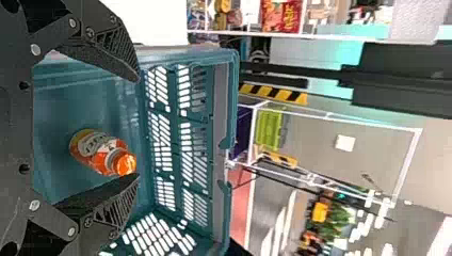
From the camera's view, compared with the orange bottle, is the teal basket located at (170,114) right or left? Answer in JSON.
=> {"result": "right"}
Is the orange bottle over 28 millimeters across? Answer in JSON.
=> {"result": true}
